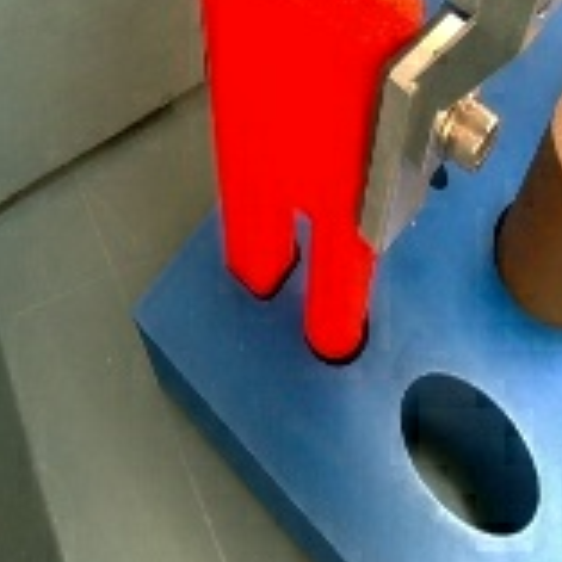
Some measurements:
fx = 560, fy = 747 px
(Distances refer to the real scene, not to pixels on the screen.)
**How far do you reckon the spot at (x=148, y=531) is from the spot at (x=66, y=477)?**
About 0.039m

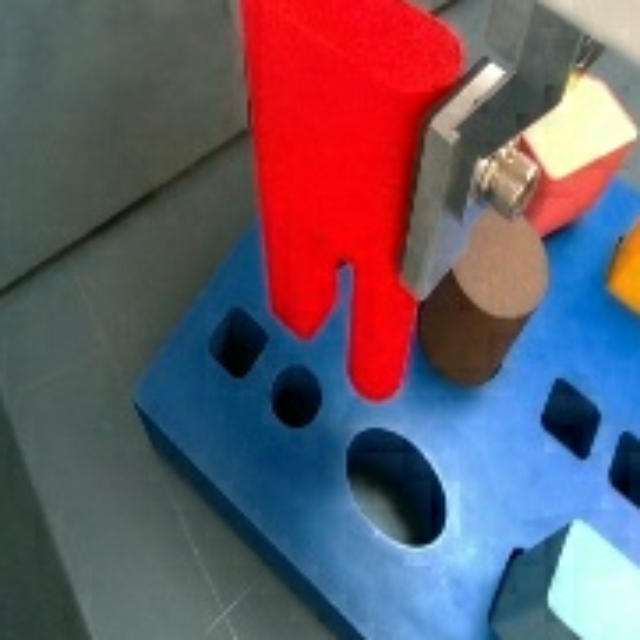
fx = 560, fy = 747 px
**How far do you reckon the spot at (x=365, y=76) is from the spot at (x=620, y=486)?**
About 0.235m

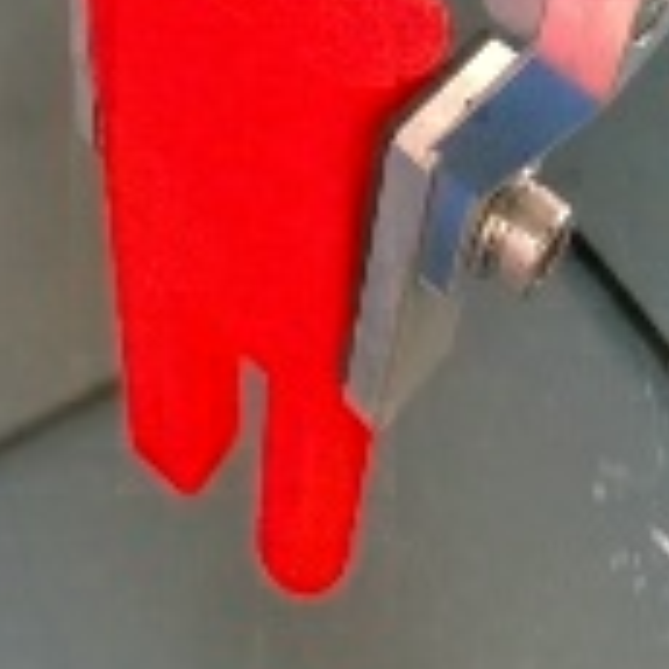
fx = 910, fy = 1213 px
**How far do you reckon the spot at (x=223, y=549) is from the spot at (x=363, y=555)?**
About 0.046m

